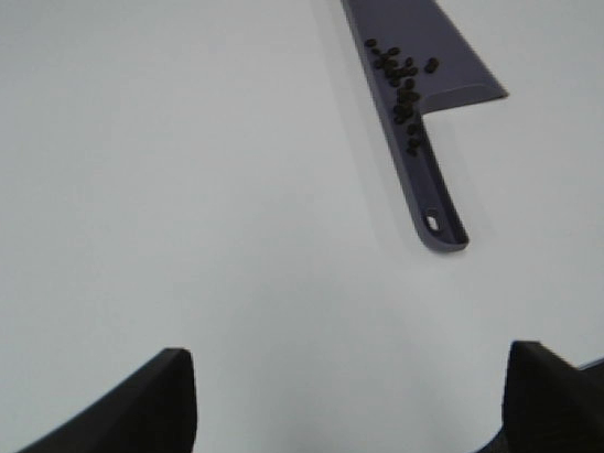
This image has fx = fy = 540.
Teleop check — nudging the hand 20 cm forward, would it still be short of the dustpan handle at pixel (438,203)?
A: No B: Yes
B
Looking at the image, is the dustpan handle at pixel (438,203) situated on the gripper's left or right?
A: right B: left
A
